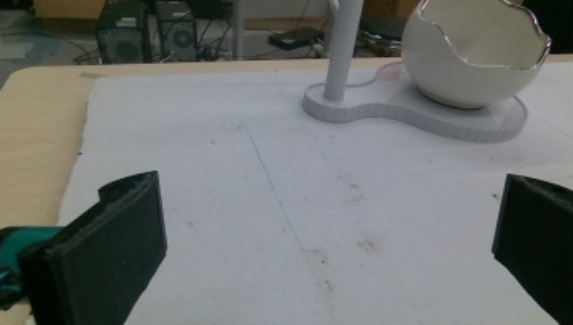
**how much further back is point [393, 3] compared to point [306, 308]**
1938 millimeters

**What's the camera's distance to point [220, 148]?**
287 millimeters

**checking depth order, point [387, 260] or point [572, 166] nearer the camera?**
point [387, 260]

